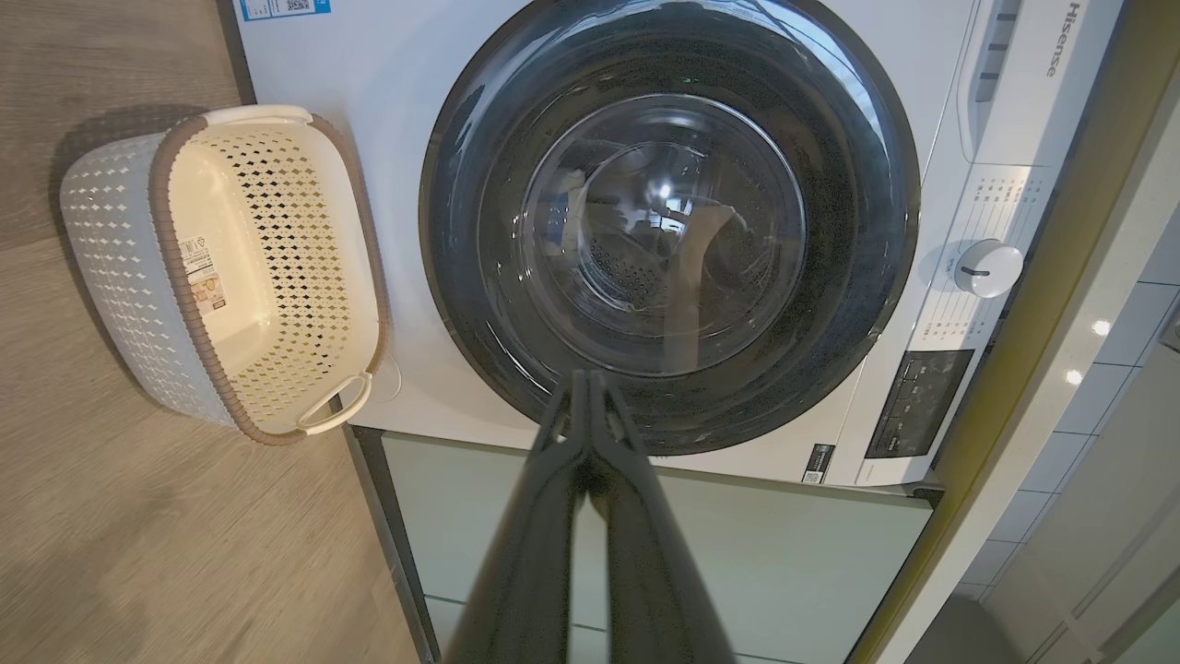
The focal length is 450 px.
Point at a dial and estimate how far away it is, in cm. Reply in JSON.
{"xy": [987, 266], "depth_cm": 40.3}
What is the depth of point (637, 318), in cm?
51.2
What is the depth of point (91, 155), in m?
0.33
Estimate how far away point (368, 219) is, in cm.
50.6
